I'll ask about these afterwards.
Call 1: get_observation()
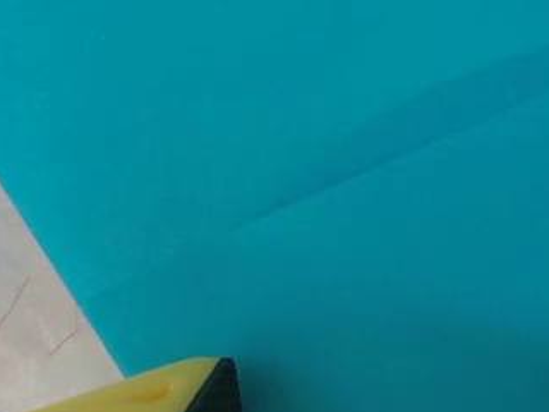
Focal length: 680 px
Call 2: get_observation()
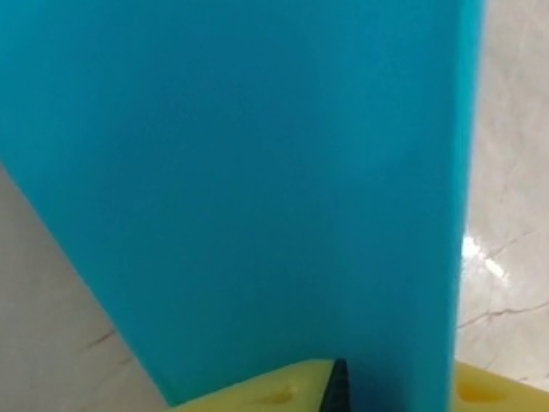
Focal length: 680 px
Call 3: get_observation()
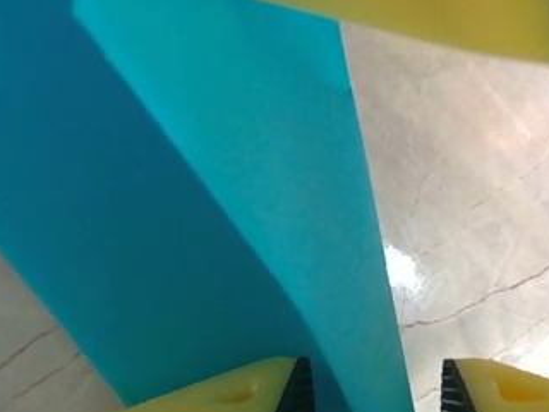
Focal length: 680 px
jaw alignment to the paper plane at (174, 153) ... Left 0.023 metres, up 0.037 metres.
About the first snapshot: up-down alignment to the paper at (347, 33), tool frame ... Up 0.047 metres.
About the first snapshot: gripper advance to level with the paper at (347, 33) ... 0.012 metres.
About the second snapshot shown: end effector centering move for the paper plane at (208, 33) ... Left 0.020 metres, up 0.048 metres.
